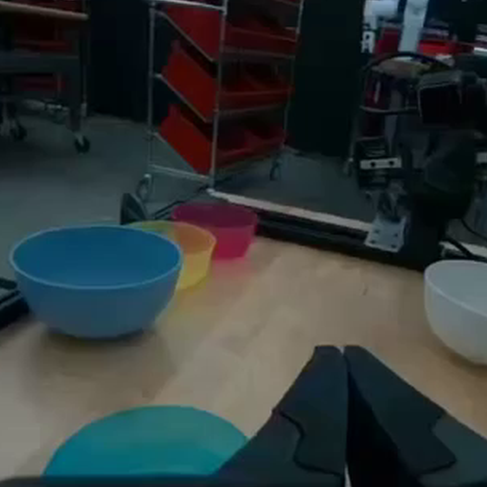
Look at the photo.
1. Is the width of the blue bowl located at column 95, row 270 over 200 mm?
a: Yes
b: No
b
2. The yellow bowl located at column 194, row 238 is fixed in place; which horizontal direction should the blue bowl located at column 95, row 270 be shifted to reach it?
a: right
b: left
a
3. If the robot picked up the blue bowl located at column 95, row 270, which horizontal direction would it need to carry it to reach the pink-red bowl located at column 225, row 219?
a: left
b: right
b
